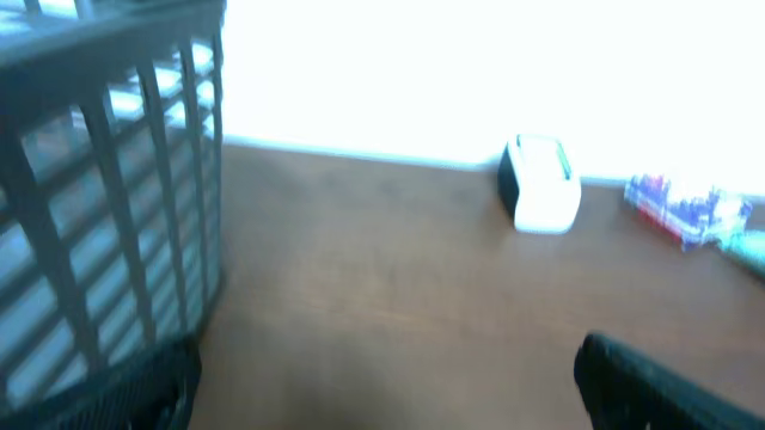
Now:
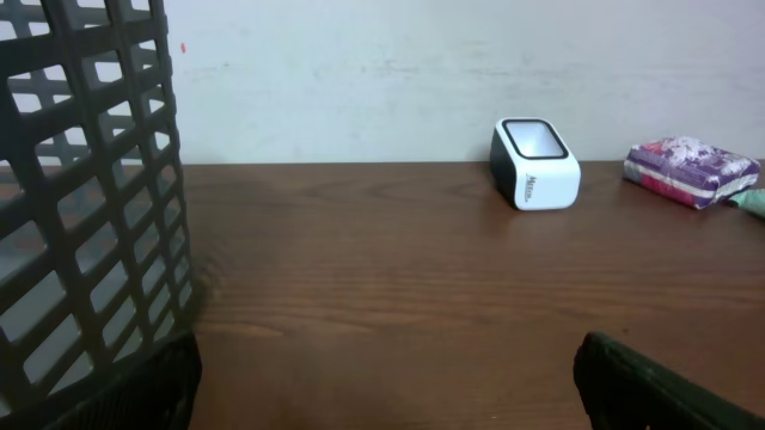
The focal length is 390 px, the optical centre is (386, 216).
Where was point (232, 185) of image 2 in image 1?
[253, 165]
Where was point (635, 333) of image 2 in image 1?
hidden
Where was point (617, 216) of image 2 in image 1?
[609, 242]
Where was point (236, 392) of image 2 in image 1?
[250, 368]
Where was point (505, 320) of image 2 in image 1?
[490, 331]
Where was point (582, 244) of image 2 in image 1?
[572, 266]
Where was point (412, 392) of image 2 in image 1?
[401, 386]
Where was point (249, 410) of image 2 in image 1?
[261, 385]
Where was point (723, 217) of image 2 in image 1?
[707, 258]
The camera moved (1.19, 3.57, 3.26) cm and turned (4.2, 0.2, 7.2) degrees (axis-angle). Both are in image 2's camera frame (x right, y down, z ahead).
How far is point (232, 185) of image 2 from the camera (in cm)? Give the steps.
Match in image 1: (253, 165)
Lens distortion: small
Without the rotation = (253, 165) rotated by (-4.2, -0.2, -7.2) degrees = (249, 211)
Parallax in y = 211 - 185 = 26 px
Pixels from centre = 211 - 216 = -5 px
Depth = (focal length * move down - pixels from centre * move ahead) / parallax = (390 * 3.57 - (-5) * 3.26) / 26 = (1392.3 - (-16.3)) / 26 = 1408.6 / 26 = 54.2 cm
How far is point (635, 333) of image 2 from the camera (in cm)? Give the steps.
Match in image 1: hidden, so can't triangulate
Depth ~ 33.0 cm
